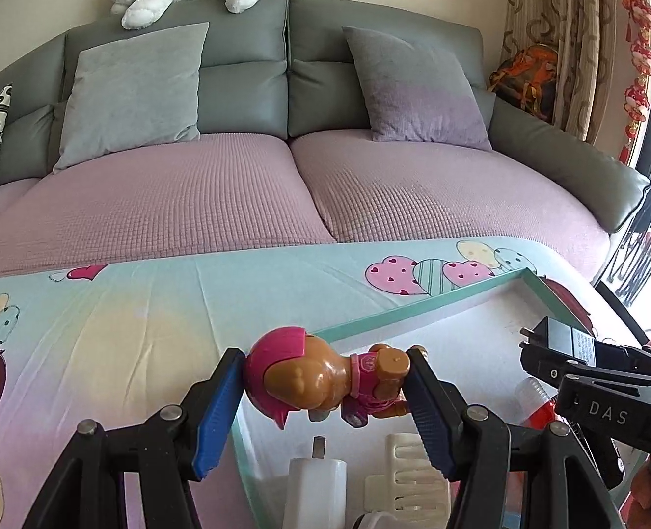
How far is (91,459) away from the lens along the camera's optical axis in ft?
0.148

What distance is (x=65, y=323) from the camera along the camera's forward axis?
0.195m

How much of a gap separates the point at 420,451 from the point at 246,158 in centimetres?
55.3

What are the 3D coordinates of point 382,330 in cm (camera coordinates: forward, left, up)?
(21.2, -4.1, -4.8)

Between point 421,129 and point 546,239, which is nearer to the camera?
point 546,239

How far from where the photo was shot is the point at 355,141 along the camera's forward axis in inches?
26.58

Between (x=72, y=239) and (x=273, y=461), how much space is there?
0.392 meters

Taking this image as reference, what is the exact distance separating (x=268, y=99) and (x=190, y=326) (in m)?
0.734

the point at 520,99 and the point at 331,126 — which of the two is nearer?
the point at 331,126

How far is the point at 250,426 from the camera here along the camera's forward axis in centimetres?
16.0

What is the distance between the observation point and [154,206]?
1.230 ft

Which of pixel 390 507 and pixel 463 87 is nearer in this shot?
pixel 390 507

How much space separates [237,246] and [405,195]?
10.30 inches

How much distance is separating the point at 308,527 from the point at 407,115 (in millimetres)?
786

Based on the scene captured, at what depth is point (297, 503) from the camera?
3.85 inches

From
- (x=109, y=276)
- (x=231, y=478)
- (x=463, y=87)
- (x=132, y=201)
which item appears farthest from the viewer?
(x=463, y=87)

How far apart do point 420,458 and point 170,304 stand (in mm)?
220

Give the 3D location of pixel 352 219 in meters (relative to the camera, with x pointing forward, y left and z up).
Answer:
(0.419, -0.038, 0.064)

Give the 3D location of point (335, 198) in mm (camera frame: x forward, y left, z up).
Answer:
(466, -16, 104)

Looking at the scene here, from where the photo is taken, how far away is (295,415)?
0.169 metres

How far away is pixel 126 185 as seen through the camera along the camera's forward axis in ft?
1.378

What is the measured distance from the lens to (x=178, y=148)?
0.561m

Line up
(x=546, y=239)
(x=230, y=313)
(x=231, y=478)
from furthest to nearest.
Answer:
(x=546, y=239), (x=230, y=313), (x=231, y=478)
